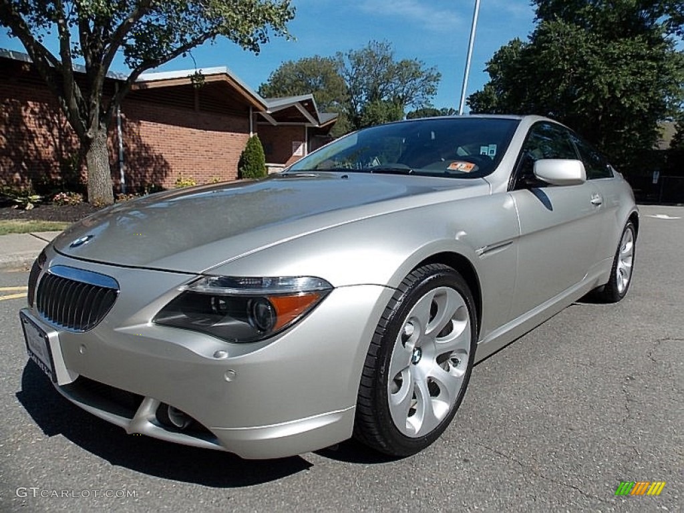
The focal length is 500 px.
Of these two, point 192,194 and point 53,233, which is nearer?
point 192,194

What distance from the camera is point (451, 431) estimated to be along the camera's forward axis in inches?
90.4

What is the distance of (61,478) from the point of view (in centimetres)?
188

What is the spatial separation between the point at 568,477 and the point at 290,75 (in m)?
72.1

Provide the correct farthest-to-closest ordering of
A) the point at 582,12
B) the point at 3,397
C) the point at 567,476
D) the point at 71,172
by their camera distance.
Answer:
the point at 582,12, the point at 71,172, the point at 3,397, the point at 567,476

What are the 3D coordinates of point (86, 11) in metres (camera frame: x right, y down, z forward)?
(-4.17, -4.00, 8.10)

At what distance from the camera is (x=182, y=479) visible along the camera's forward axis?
1.88m

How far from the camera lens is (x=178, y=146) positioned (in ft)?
49.0

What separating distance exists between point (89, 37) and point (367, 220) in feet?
34.1

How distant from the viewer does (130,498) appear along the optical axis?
1781 millimetres

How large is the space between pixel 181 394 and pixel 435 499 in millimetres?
996

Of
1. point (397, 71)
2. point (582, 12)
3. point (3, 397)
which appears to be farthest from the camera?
point (397, 71)

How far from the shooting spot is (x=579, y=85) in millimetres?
19125

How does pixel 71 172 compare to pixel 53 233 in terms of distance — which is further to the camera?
pixel 71 172

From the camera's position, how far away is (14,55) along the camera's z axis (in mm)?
10633

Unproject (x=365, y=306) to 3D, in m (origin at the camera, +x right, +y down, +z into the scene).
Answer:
(0.08, 0.17, 1.71)

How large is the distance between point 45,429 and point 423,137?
2.63 meters

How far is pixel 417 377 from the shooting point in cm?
207

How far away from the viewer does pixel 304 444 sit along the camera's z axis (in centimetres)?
170

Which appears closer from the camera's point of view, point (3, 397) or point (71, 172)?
point (3, 397)

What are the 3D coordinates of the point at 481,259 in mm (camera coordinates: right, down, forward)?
(647, 14, 2303)

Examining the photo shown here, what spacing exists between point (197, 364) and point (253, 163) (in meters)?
15.6

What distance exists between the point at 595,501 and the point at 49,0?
11.2m
